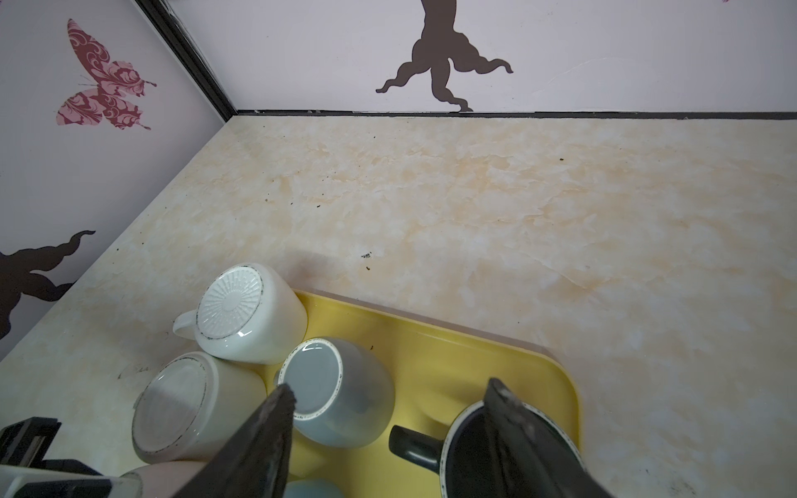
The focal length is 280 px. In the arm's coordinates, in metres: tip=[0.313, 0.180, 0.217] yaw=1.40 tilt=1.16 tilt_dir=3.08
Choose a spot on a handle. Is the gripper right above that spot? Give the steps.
Handle: at (411, 445)
Where the gripper would land: (433, 440)
Gap right in the image: about -0.015 m
Gap up in the image: about -0.002 m
Image right, in the arm's axes = (cos(yaw), sin(yaw)) = (cos(1.40), sin(1.40)) = (0.170, 0.985)
Image up, in the arm's axes = (-sin(yaw), cos(yaw)) = (-0.985, 0.170)
Move = gap right * image right + gap up * image up = -0.015 * (0.170, 0.985) + (-0.002) * (-0.985, 0.170) = (-0.001, -0.015) m
Goal = tip + move = (0.313, 0.180) + (-0.001, -0.015) = (0.312, 0.165) m
Distance to move = sqrt((-0.001)^2 + (-0.015)^2) = 0.015 m
Lined up (within 0.02 m)? 0.015 < 0.02, so yes
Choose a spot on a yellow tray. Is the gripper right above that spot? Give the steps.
Yellow tray: at (441, 364)
Where the gripper would land: (433, 440)
Gap right in the image: about 0.006 m
Gap up in the image: about 0.068 m
Image right, in the arm's axes = (cos(yaw), sin(yaw)) = (cos(1.40), sin(1.40)) = (0.170, 0.985)
Image up, in the arm's axes = (-sin(yaw), cos(yaw)) = (-0.985, 0.170)
Move = gap right * image right + gap up * image up = 0.006 * (0.170, 0.985) + 0.068 * (-0.985, 0.170) = (-0.066, 0.017) m
Goal = tip + move = (0.313, 0.180) + (-0.066, 0.017) = (0.247, 0.197) m
Distance to move = sqrt((-0.066)^2 + 0.017^2) = 0.068 m
Lined up (within 0.02 m)? 0.068 >= 0.02, so no
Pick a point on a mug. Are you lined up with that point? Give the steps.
Mug: at (247, 324)
Where the gripper would land: (433, 440)
Gap right in the image: about -0.164 m
Gap up in the image: about 0.086 m
Image right, in the arm's axes = (cos(yaw), sin(yaw)) = (cos(1.40), sin(1.40)) = (0.170, 0.985)
Image up, in the arm's axes = (-sin(yaw), cos(yaw)) = (-0.985, 0.170)
Move = gap right * image right + gap up * image up = -0.164 * (0.170, 0.985) + 0.086 * (-0.985, 0.170) = (-0.113, -0.147) m
Goal = tip + move = (0.313, 0.180) + (-0.113, -0.147) = (0.200, 0.033) m
Distance to move = sqrt((-0.113)^2 + (-0.147)^2) = 0.185 m
Lined up (within 0.02 m)? 0.185 >= 0.02, so no
